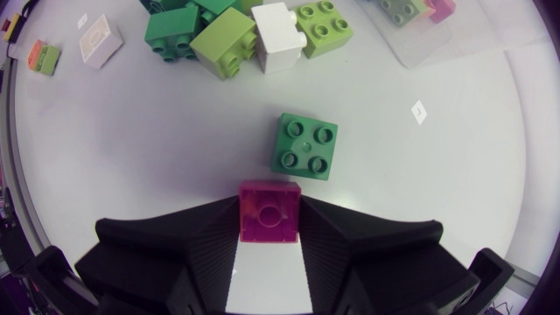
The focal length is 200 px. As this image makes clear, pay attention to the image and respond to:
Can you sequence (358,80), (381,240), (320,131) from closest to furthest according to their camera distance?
1. (381,240)
2. (320,131)
3. (358,80)

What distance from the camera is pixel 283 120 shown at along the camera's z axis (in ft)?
0.337

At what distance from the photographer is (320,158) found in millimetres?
102

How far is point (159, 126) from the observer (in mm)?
115

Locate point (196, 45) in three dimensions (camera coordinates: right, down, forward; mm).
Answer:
(-38, -52, 86)

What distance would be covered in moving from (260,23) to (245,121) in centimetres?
5.8

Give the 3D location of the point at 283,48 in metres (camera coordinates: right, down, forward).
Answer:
(0.005, -0.049, 0.090)

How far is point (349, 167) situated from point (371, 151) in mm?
20

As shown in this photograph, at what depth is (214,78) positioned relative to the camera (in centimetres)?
11.8

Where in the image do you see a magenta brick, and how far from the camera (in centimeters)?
(270, 211), 9.5 centimeters

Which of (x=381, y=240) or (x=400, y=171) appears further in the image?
(x=400, y=171)

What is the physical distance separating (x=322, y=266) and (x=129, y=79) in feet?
0.534

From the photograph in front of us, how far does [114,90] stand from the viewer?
4.39 inches

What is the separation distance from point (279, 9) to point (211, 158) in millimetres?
96

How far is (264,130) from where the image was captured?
0.121 metres

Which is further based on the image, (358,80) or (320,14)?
(358,80)

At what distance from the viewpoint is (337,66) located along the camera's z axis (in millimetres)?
124

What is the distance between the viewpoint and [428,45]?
0.130m

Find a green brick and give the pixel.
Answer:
(304, 146)
